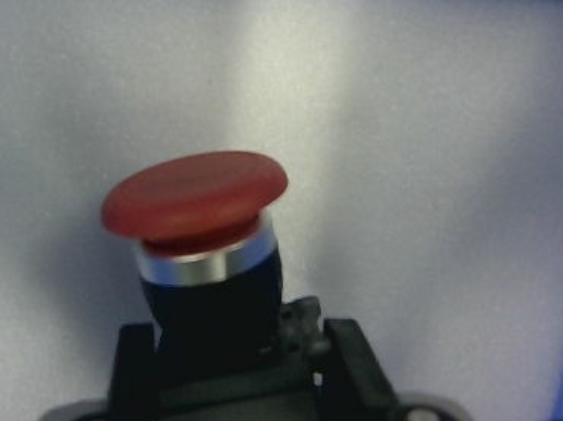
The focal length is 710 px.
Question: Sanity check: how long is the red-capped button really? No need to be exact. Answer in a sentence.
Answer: Based on the photo, the length of the red-capped button is estimated at 4 centimeters.

